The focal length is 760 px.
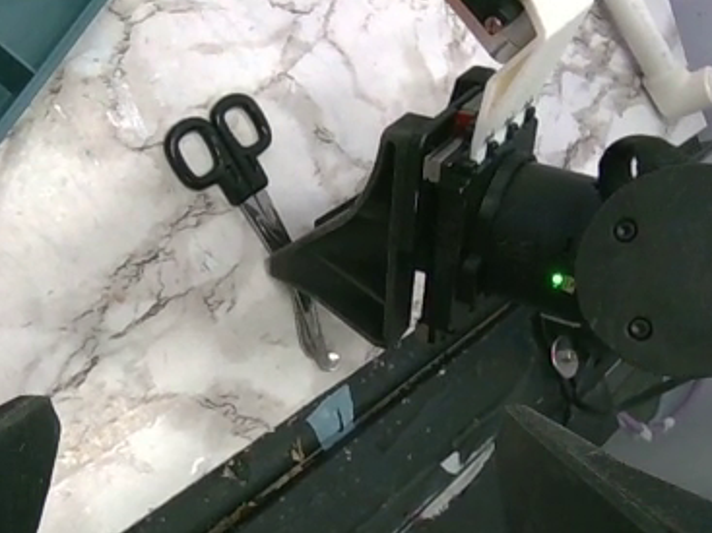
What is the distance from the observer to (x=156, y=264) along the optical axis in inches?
13.43

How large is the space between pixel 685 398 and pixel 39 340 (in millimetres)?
547

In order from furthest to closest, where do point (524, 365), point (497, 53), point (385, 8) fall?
1. point (524, 365)
2. point (385, 8)
3. point (497, 53)

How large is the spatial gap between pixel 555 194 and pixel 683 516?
0.694ft

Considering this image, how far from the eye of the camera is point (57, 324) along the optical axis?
0.305 meters

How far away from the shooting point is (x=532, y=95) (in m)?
0.310

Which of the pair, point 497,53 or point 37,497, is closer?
point 37,497

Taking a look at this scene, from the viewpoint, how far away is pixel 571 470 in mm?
106

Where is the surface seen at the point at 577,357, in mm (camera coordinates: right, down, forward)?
(154, 65, 541)

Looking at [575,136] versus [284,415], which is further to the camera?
[575,136]

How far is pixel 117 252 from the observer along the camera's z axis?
0.329 m

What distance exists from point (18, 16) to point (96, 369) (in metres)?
0.151

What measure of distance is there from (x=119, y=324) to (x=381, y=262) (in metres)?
0.117

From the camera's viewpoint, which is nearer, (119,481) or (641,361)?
(641,361)

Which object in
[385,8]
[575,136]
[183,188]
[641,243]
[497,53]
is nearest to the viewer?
[641,243]

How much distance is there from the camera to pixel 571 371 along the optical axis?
0.538 meters

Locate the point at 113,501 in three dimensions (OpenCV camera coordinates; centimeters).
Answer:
(-10.3, 9.9, 30.8)

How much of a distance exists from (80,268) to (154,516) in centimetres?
11.3

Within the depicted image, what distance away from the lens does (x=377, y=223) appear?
0.319m

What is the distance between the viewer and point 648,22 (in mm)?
655

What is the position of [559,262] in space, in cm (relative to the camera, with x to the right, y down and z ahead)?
(7.4, -0.1, 28.5)

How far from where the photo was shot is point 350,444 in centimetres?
40.5

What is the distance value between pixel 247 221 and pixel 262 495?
0.136 meters
